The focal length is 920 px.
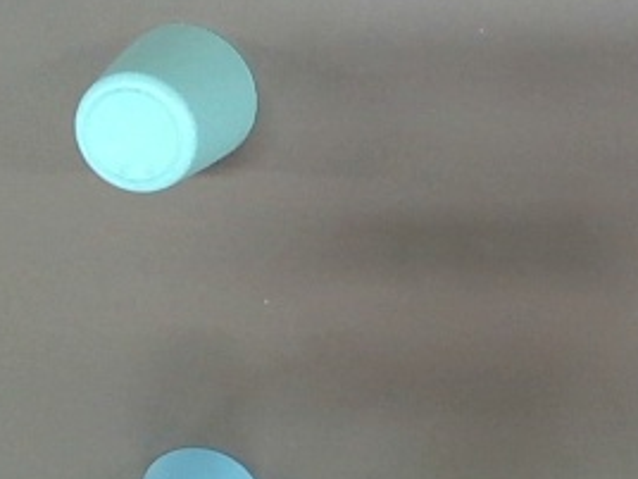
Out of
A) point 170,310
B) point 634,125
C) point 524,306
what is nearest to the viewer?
point 634,125

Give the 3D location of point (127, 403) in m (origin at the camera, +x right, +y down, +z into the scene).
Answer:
(-0.114, 0.099, 0.584)

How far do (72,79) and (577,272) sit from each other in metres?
0.295

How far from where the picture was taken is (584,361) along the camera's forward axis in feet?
1.728

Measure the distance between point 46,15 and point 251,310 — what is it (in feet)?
0.642

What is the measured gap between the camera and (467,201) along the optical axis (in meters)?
0.502

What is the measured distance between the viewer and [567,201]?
19.40 inches

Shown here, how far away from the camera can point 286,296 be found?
54.1 centimetres

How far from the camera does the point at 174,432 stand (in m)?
0.586

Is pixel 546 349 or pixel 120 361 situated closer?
pixel 546 349

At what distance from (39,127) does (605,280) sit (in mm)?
325

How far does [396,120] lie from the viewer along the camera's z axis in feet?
1.614

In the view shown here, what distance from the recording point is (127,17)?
0.495 metres

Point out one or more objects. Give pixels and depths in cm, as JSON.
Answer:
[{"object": "green cup", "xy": [163, 101], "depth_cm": 41.8}]

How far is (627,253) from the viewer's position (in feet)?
1.635

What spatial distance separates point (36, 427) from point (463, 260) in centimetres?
28.7

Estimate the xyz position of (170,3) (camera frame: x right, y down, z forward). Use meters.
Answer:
(-0.076, -0.123, 0.489)

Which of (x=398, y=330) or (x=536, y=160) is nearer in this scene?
(x=536, y=160)
